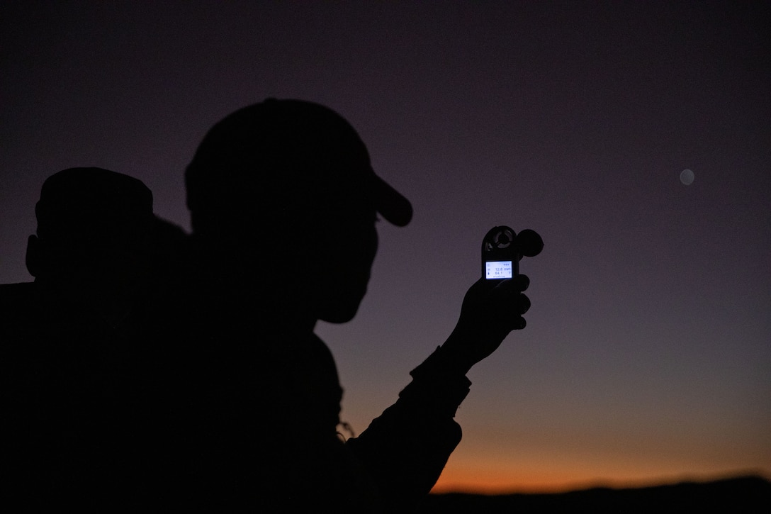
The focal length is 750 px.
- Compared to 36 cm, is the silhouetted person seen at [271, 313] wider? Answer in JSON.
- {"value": true}
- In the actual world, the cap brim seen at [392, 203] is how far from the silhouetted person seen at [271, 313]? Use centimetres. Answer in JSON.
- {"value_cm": 19.6}
